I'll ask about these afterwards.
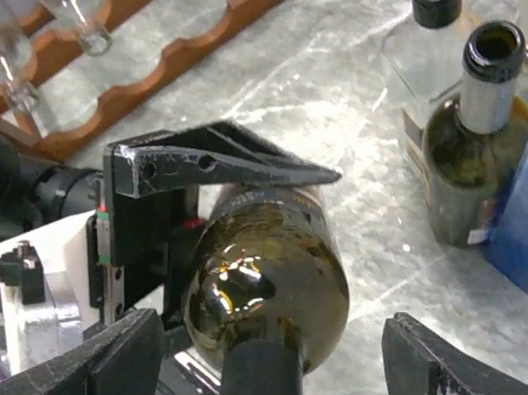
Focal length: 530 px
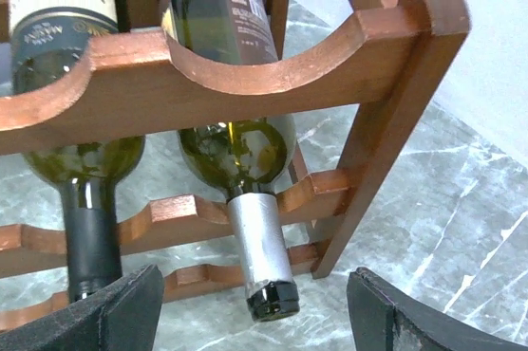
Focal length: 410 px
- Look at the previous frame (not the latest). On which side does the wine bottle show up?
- Right.
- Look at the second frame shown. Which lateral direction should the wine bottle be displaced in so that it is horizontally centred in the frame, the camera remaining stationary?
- Right.
